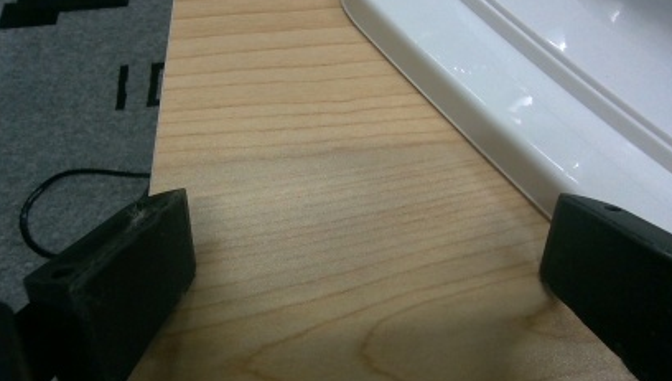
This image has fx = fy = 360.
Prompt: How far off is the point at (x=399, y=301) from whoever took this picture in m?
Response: about 0.096 metres

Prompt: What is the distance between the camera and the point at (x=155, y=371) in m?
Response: about 0.088 metres

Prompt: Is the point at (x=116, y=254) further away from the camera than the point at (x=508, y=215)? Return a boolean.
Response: false

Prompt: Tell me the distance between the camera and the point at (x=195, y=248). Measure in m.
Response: about 0.102 metres

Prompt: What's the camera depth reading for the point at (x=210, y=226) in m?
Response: about 0.104 metres

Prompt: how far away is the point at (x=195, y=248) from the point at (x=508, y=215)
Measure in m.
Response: about 0.092 metres

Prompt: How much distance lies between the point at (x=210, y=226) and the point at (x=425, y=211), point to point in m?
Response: about 0.064 metres

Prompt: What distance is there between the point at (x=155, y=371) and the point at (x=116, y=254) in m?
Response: about 0.045 metres

